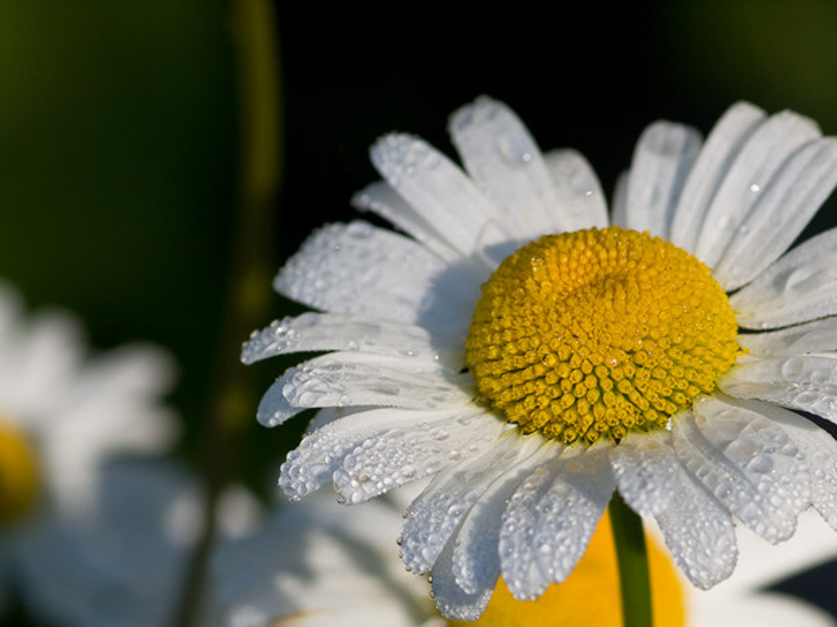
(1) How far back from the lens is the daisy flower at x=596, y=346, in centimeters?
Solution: 12.9cm
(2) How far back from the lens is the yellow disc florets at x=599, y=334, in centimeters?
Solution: 12.9cm
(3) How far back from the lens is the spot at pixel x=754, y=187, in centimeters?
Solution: 13.5cm
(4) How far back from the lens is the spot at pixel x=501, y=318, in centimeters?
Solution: 13.1cm
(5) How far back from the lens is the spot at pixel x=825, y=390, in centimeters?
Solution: 12.1cm
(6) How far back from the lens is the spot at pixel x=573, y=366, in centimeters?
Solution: 12.9cm
